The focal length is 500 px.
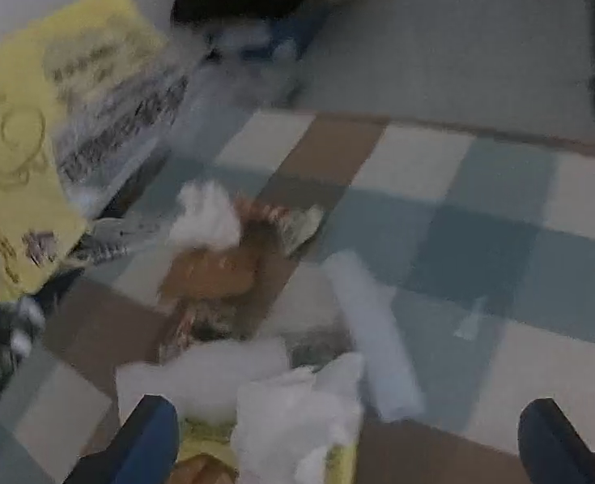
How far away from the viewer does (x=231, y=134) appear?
40.7 cm

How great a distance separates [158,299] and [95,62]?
16.0cm

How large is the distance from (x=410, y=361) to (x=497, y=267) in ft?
0.23

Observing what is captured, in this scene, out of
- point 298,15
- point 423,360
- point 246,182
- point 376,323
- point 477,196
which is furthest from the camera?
point 298,15

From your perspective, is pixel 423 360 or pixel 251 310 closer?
pixel 423 360

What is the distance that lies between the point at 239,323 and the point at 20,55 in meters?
0.18

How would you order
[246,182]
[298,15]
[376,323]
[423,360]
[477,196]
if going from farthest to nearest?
[298,15] → [246,182] → [477,196] → [376,323] → [423,360]

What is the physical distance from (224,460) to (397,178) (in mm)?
198

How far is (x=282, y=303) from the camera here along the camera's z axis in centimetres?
27.8

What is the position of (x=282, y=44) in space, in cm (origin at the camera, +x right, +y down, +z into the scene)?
(-5.3, -56.4, 135.7)

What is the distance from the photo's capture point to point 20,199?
17.8cm

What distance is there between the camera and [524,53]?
1102mm

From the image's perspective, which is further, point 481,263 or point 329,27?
point 329,27

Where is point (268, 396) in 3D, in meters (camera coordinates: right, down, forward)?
(-0.013, 0.065, 0.203)

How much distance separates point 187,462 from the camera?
0.23 m

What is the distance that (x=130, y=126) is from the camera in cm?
20.6

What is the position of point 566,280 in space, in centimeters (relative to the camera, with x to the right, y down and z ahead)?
(13.6, 1.9, 22.7)

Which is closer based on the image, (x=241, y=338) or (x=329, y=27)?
(x=241, y=338)

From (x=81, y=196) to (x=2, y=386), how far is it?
777mm

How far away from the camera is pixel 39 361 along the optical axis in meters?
0.31

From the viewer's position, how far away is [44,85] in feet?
0.62

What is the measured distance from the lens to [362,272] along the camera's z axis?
27.4 centimetres

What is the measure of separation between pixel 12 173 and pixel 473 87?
1.08m
